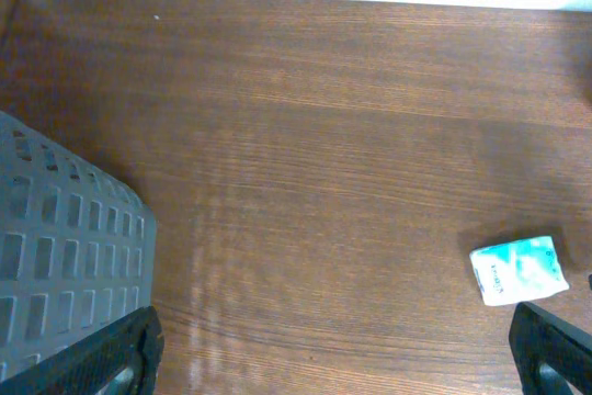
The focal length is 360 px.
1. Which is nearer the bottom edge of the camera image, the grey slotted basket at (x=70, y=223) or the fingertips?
the fingertips
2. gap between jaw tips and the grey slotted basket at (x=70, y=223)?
257 millimeters
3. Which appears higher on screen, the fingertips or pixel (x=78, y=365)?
the fingertips
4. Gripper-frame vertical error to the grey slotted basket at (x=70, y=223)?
down: 58 millimeters
